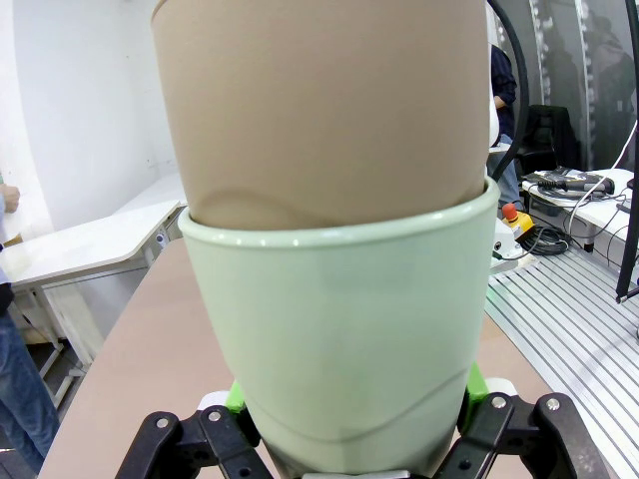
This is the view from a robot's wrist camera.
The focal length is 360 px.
The z-distance from the camera to pixel <615, 304> is 57.6 centimetres.
The z-distance from the camera to pixel <512, 446> is 8.1 centimetres.
The z-distance from the camera to pixel <353, 404> is 7.4 centimetres.
The z-distance from the camera to pixel <431, 257> is 6.3 centimetres.
The z-distance from the camera to pixel <203, 321> is 56.1 centimetres.
The z-distance from the camera to pixel <595, 27> is 202.0 centimetres.
The camera is separated from pixel <89, 317> by 167.6 centimetres.
The real-world distance between pixel <353, 404> and pixel <89, 317> is approximately 208.7 centimetres.
